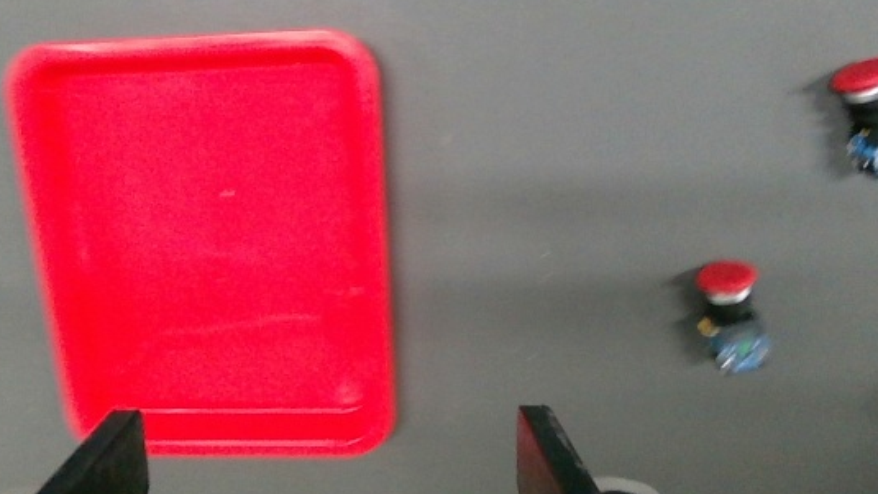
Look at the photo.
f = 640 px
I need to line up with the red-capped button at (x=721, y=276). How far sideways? right by 10.4 inches
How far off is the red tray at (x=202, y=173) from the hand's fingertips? 13.9 inches
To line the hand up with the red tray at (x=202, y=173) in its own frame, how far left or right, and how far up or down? left by 4.8 inches, then up by 2.4 inches
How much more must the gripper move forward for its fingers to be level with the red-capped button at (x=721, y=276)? 11.8 inches
